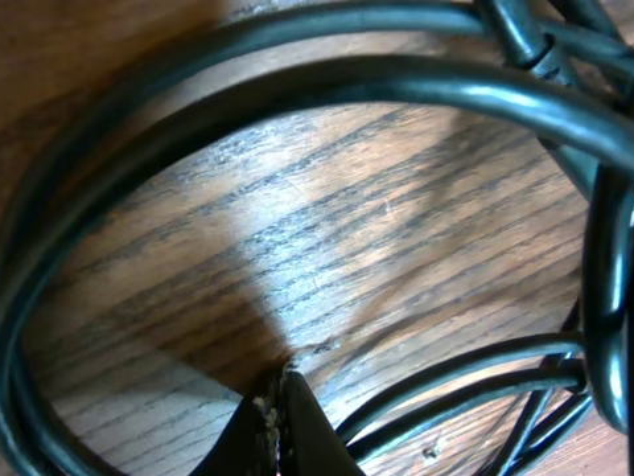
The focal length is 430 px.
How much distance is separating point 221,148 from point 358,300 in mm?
45

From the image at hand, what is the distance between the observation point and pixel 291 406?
7.3 centimetres

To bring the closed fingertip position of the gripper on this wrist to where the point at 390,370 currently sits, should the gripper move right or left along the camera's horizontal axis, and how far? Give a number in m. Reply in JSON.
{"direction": "right", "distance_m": 0.027}

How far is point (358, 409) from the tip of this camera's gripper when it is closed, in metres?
0.025

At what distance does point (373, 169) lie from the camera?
76mm

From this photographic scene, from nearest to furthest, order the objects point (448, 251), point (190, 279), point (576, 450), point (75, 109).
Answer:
1. point (75, 109)
2. point (190, 279)
3. point (448, 251)
4. point (576, 450)

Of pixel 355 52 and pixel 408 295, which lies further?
pixel 408 295

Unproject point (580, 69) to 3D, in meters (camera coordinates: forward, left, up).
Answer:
(0.082, -0.048, 0.031)

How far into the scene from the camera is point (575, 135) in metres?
0.064

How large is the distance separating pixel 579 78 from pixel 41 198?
0.087 meters

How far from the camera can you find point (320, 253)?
8.0 centimetres

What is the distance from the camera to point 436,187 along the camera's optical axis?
0.275 ft

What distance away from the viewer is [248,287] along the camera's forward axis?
7.8 centimetres

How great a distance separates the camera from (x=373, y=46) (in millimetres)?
65

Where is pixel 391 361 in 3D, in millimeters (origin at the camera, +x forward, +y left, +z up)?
(108, -18, -31)

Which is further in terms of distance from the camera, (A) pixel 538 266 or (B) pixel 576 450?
(B) pixel 576 450

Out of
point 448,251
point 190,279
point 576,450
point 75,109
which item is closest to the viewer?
point 75,109

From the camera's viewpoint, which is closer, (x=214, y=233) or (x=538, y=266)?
(x=214, y=233)

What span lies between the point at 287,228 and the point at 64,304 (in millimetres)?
38

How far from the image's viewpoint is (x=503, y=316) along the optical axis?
0.384ft

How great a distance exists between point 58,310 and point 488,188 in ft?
0.269

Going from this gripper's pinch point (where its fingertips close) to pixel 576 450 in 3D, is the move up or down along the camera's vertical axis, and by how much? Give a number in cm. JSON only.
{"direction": "down", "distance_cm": 5.9}

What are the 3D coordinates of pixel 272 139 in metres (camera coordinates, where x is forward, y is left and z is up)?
(0.065, 0.007, 0.015)

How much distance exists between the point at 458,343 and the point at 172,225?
0.083 metres

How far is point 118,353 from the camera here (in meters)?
0.074

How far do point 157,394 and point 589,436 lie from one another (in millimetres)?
190

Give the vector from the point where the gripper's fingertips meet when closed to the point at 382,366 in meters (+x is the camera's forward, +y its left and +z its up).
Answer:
(0.012, -0.025, 0.002)
